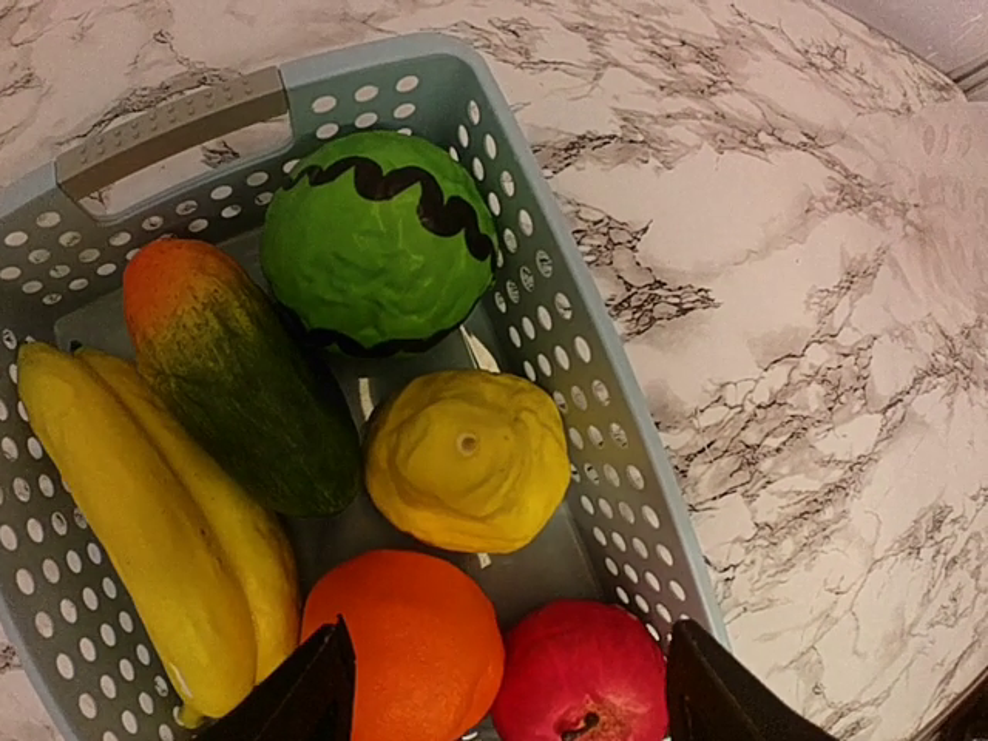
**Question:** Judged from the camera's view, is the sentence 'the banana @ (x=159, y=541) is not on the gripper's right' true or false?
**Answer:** true

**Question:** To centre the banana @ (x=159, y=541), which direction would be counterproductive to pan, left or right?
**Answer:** right

